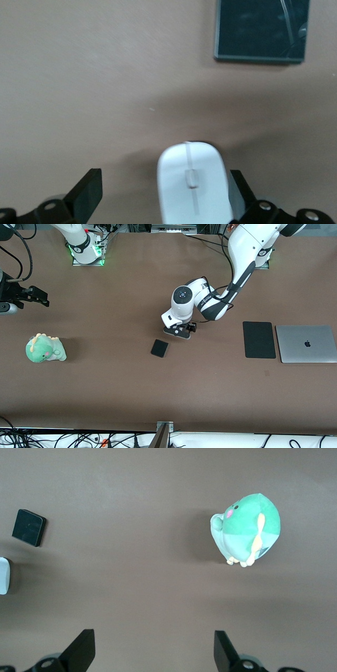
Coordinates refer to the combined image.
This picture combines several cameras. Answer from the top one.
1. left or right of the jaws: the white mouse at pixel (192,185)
right
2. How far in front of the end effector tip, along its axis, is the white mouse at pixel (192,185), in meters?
0.017
